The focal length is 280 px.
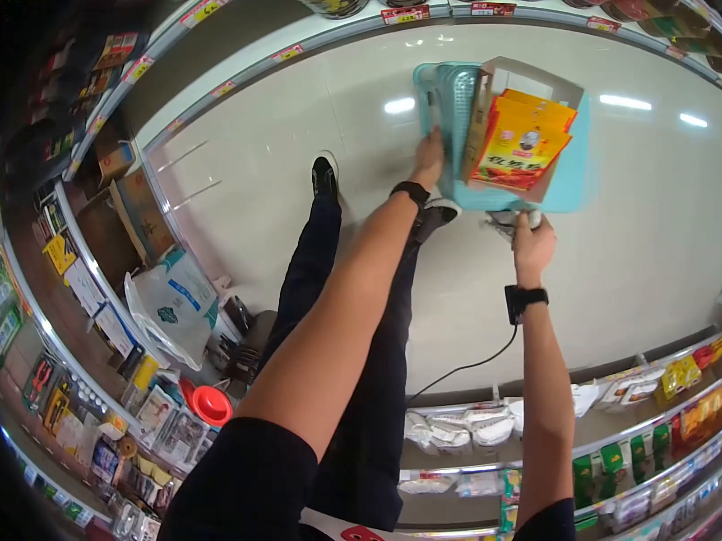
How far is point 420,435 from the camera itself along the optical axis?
146.4cm

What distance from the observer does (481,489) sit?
1089 mm

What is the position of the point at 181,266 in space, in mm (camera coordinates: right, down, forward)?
(-732, -23, 952)

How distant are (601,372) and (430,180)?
5.824ft

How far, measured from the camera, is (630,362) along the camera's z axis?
1.136m

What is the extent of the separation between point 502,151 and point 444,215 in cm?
55.3

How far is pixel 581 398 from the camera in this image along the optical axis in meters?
1.150

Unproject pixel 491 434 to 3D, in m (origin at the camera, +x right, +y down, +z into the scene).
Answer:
(0.756, 0.996, 1.324)

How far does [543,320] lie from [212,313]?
1122mm

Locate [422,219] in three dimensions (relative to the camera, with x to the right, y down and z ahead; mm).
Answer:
(90, -75, 396)

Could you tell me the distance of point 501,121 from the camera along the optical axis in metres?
0.298

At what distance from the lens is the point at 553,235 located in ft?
1.211

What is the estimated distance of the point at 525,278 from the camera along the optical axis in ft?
1.165

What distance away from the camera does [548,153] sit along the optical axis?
32.0cm

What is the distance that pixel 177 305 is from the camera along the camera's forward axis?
851mm
